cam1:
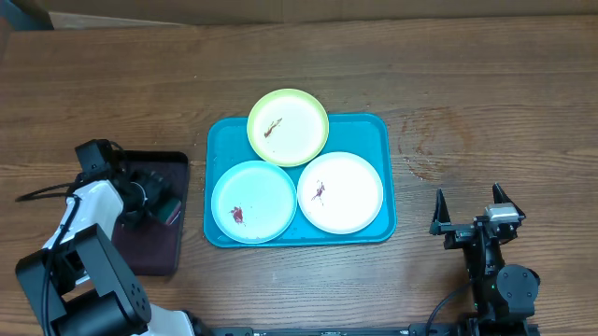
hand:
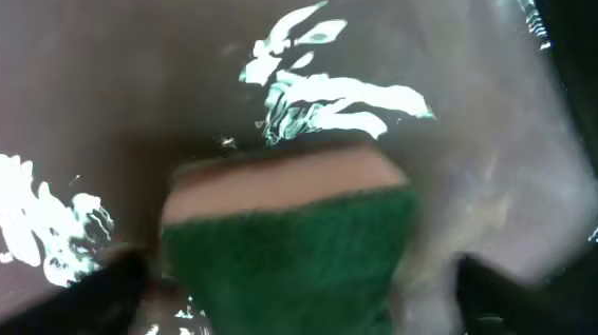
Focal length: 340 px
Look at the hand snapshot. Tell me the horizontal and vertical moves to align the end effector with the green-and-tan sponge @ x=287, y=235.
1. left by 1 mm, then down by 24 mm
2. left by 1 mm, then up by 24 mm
2
